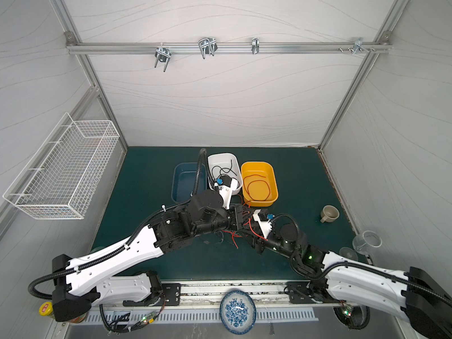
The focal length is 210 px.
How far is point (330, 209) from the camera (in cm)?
93.7
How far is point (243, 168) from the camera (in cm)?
105.9
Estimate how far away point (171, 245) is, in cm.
45.0
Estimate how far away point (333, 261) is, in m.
0.573
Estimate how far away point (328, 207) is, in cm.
92.4
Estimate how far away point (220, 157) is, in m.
1.100
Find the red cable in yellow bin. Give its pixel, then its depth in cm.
(247, 188), 105.0 cm
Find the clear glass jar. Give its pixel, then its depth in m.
(361, 245), 0.722 m
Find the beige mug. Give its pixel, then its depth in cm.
(329, 213), 95.5 cm
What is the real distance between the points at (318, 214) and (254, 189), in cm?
31.5
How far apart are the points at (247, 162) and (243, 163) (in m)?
0.021
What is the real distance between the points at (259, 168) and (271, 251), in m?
0.459
